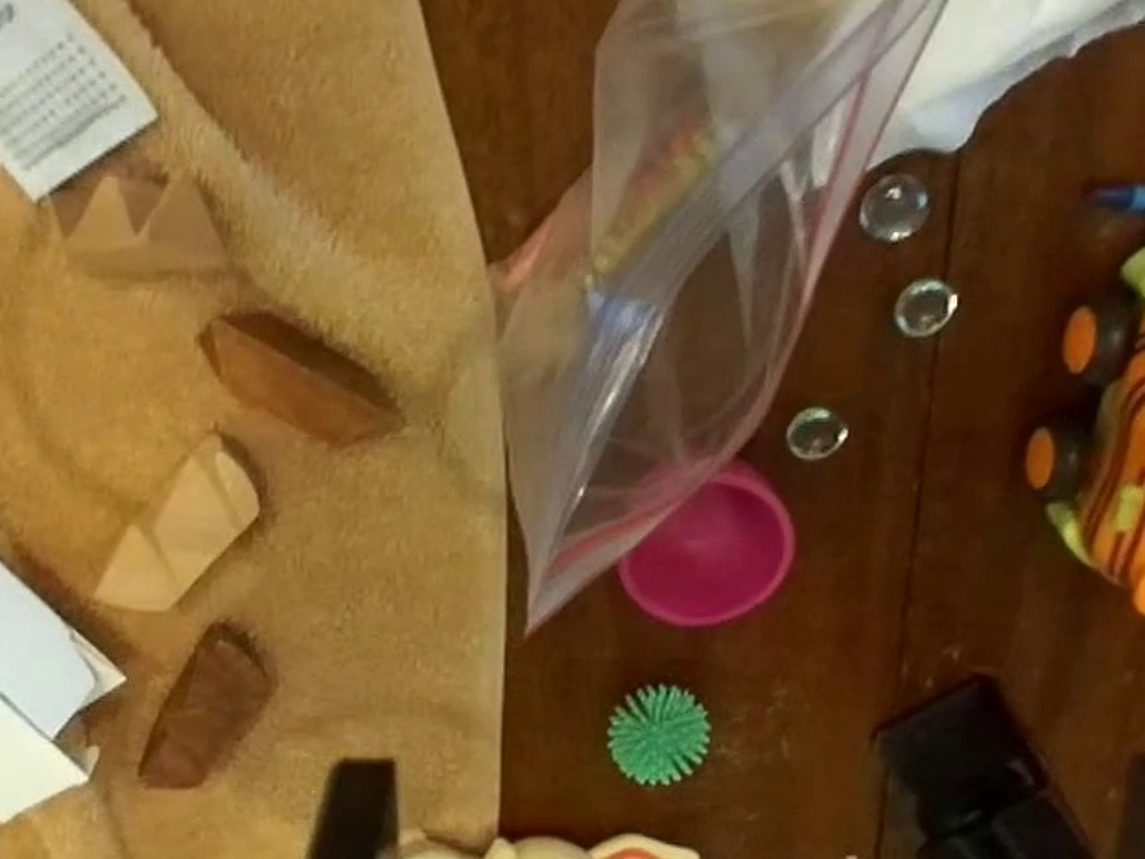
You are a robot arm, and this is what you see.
> In the actual world, the purple bowl at (x=703, y=570) is how far from the black clamp at (x=998, y=850)?
A) 0.148 m
B) 0.081 m
A) 0.148 m
> The green spiky ball at (x=662, y=717): how wide?
A) 0.038 m
B) 0.075 m
A) 0.038 m
